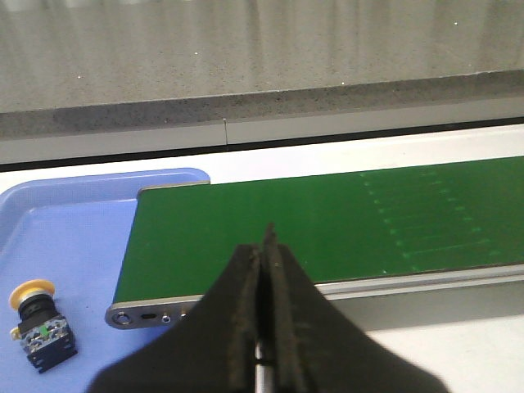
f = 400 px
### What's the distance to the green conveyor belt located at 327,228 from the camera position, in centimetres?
About 37.5 cm from the camera.

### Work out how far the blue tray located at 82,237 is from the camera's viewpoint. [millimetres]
I'd say 475 mm.

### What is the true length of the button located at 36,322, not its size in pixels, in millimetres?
Roughly 82 mm.

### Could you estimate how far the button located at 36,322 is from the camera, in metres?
It's 0.349 m away.

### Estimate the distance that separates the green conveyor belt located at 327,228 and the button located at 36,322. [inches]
Roughly 10.6 in.

